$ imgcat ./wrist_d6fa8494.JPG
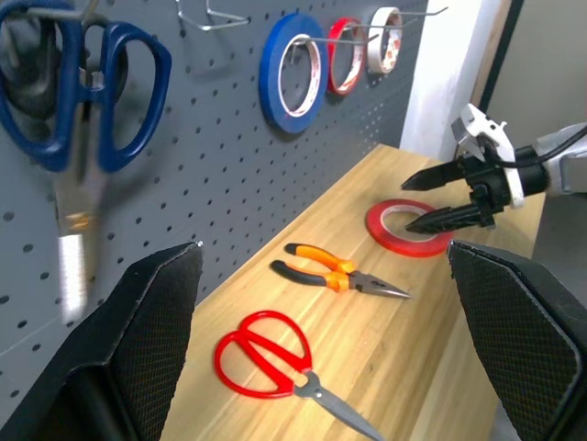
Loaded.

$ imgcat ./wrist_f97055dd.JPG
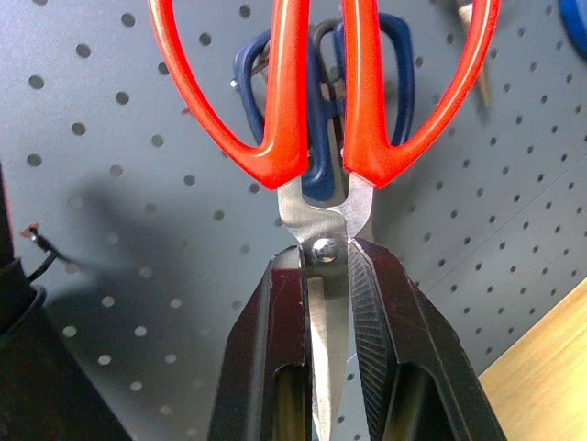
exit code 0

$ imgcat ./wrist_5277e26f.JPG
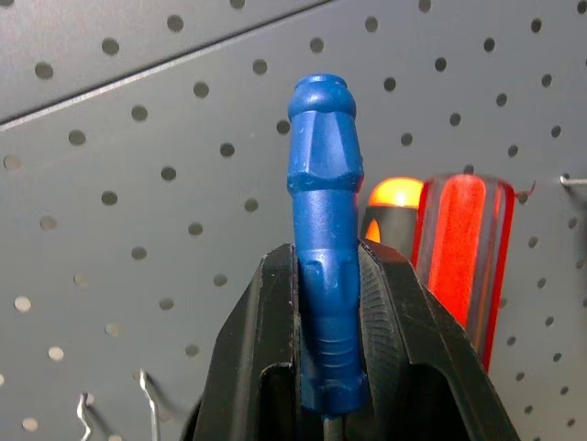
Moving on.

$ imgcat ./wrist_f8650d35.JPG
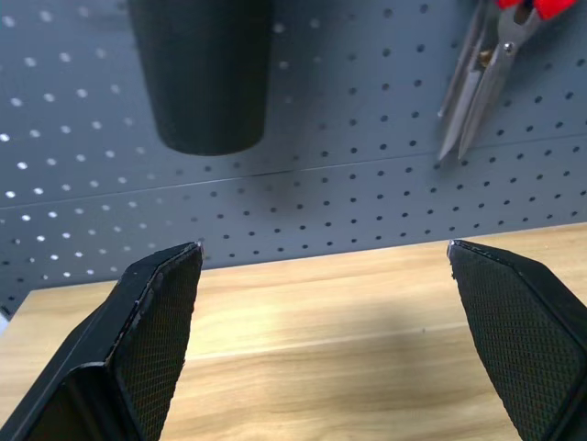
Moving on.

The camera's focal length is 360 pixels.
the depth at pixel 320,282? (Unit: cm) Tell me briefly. 32.4 centimeters from the camera.
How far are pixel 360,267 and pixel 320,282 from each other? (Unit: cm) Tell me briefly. 4.0 centimeters or so.
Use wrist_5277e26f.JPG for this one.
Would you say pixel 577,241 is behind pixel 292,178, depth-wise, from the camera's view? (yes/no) yes
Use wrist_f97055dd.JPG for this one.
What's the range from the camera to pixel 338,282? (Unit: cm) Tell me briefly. Around 10.2 centimeters.
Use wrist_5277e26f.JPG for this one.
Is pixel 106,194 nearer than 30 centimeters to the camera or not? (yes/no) yes
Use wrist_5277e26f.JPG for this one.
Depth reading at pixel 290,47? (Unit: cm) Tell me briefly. I'd estimate 16.4 centimeters.
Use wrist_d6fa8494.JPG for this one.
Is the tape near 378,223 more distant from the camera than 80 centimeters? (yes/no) no
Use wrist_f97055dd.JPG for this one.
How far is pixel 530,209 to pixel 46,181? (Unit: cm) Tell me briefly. I'd say 32.3 centimeters.
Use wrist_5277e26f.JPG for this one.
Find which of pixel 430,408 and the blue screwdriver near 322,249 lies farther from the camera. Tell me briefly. The blue screwdriver near 322,249 is further away.
